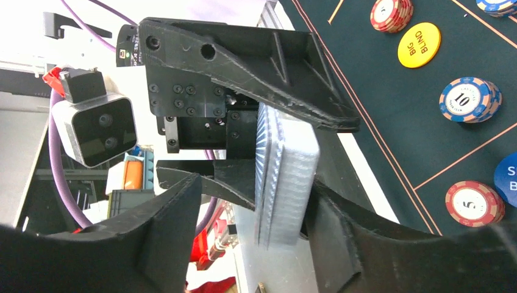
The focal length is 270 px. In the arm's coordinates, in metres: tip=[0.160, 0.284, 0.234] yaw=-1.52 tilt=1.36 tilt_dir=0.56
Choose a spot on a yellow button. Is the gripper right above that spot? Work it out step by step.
Yellow button: pixel (419, 45)
Spot straight below the gripper: (468, 180)
Offset right in the picture ≈ -0.037 m
Offset up in the picture ≈ 0.152 m
Picture right, in the arm's axes = (cos(yaw), sin(yaw)) = (cos(-1.52), sin(-1.52)) = (0.051, -0.999)
Picture up, in the arm's axes = (-sin(yaw), cos(yaw)) = (0.999, 0.051)
Move = offset right × picture right + offset up × picture up = -0.037 × (0.051, -0.999) + 0.152 × (0.999, 0.051) = (0.150, 0.045) m
Target = tip + move = (0.160, 0.284) + (0.150, 0.045) = (0.310, 0.329) m
Length of the move = √(0.150² + 0.045²) = 0.157 m
Lined up (within 0.02 m)? 0.157 ≥ 0.02, so no
